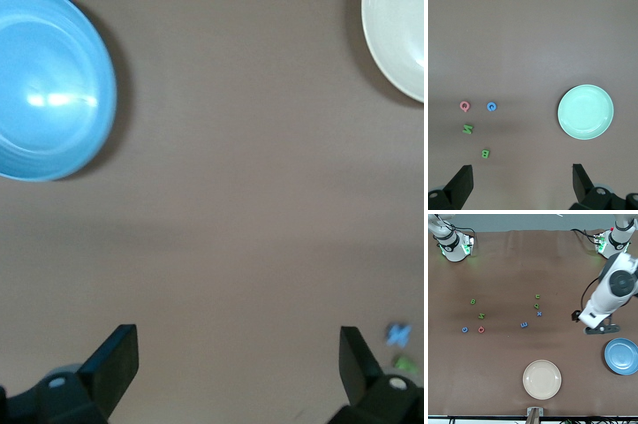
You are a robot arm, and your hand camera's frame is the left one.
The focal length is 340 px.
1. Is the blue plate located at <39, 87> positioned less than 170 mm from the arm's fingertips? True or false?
False.
